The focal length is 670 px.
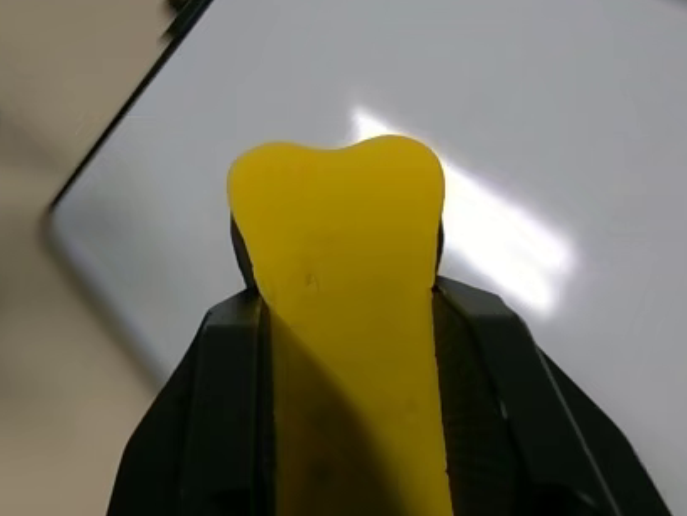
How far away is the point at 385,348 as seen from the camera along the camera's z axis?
0.302 feet

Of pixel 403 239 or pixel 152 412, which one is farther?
pixel 403 239

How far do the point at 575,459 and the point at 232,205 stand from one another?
0.193ft

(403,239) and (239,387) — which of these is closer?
(239,387)

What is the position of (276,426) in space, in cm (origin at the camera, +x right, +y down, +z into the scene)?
(-0.9, 2.3, 9.0)

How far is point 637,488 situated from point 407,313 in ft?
0.122

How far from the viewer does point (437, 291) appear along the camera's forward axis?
0.096 meters

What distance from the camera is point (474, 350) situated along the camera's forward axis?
0.259 feet

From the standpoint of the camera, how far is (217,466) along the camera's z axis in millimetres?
62

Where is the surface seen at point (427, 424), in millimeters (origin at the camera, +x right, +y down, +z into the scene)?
(11, 22, 90)

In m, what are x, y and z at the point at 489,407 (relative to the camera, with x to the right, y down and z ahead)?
(0.015, 0.016, 0.072)

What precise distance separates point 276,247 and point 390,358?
2.3 cm

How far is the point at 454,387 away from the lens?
85mm

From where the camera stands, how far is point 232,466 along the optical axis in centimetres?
6.2

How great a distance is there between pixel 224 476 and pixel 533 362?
3.7 cm

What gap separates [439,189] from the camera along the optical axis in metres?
0.105

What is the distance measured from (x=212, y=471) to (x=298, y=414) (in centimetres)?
2.9

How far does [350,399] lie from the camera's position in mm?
90

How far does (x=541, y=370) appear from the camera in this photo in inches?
2.97
